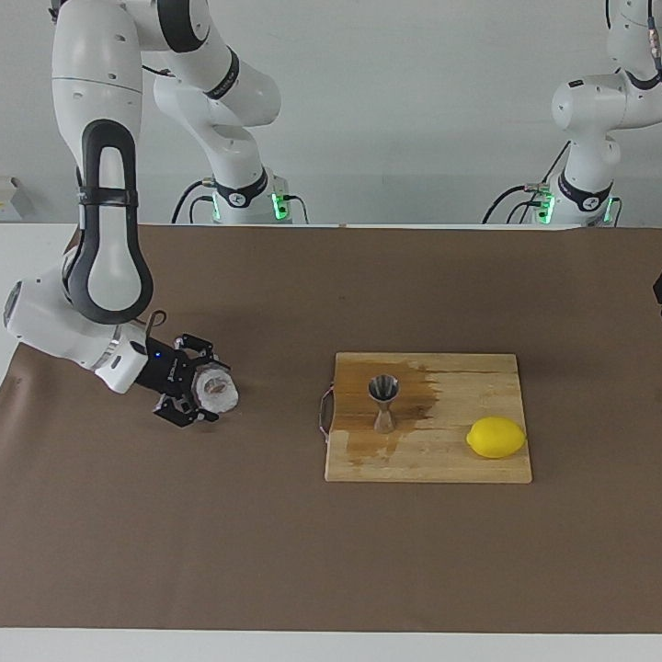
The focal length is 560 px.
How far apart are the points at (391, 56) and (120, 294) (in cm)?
117.1
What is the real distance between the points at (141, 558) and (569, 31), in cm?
158.7
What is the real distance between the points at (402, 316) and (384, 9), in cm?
90.2
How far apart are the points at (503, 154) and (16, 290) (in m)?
1.48
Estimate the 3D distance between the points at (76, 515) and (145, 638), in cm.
22.3
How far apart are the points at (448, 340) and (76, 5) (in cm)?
74.7
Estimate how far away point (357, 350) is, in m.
1.03
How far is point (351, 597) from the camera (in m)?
0.80
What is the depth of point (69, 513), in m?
0.87
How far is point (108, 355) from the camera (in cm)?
81.4
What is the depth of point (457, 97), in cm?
168.7
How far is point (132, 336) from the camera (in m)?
0.84
